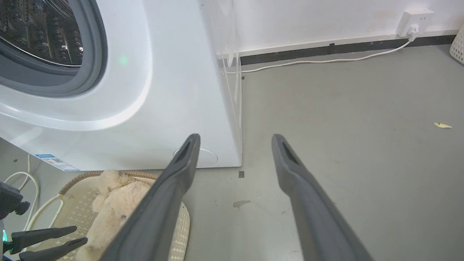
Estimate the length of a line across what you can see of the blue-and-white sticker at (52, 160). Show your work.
Real span: about 10.5 cm
Opposite edges: (41, 154), (73, 171)
Apparent span = sqrt((73 - 41)^2 + (171 - 154)^2) = 36 px
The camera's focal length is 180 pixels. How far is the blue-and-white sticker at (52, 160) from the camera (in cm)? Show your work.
Depth = focal length * real span / apparent span = 180 * 10.5 / 36 = 52.5 cm
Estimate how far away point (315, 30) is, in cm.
69.2
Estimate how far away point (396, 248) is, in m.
0.346
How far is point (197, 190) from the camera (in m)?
0.500
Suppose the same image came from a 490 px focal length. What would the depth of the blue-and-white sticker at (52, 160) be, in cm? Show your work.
Depth = focal length * real span / apparent span = 490 * 10.5 / 36 = 142.9 cm
